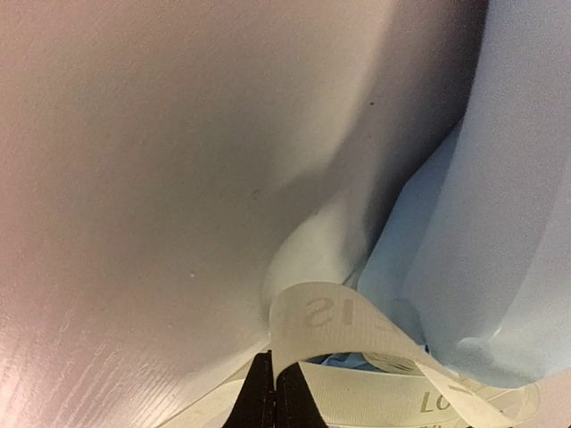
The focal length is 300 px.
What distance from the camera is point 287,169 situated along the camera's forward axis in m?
0.071

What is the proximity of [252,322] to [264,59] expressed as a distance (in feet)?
0.249

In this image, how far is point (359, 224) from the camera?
0.106 metres

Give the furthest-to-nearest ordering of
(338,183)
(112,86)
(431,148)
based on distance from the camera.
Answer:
(431,148) > (338,183) > (112,86)

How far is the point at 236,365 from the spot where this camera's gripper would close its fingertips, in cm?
1.6

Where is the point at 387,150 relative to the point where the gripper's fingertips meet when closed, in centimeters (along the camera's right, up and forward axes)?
(3.6, 7.1, 0.1)

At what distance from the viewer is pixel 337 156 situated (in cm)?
8.0

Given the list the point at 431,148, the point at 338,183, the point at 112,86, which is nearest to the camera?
the point at 112,86

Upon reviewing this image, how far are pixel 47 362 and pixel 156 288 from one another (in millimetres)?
34

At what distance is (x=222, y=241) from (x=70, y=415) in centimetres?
7.3

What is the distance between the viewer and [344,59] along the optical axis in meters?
0.065

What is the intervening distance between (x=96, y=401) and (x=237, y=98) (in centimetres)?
8.9

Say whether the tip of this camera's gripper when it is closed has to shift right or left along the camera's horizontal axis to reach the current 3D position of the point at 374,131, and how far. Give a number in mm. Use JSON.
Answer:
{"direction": "right", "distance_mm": 28}

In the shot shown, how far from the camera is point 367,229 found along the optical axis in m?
0.111

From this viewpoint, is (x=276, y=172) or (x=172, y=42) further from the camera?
(x=276, y=172)

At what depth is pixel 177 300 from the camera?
68mm

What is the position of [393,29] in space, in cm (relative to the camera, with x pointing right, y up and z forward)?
(3.2, 4.9, 7.0)

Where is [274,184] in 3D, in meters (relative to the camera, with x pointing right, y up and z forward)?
(-0.001, 0.006, 0.070)

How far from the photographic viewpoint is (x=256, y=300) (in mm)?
88

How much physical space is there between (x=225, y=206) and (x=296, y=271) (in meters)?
0.040

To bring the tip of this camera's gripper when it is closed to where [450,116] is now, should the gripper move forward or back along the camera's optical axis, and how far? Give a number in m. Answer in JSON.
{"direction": "forward", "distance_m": 0.022}

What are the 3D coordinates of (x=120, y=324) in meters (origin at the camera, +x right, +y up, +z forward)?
(-0.036, -0.026, 0.060)

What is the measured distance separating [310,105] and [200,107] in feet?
0.088

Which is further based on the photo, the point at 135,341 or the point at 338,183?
the point at 338,183

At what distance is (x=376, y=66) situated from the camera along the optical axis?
73 millimetres

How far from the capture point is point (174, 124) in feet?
0.159

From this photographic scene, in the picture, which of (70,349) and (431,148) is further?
(431,148)
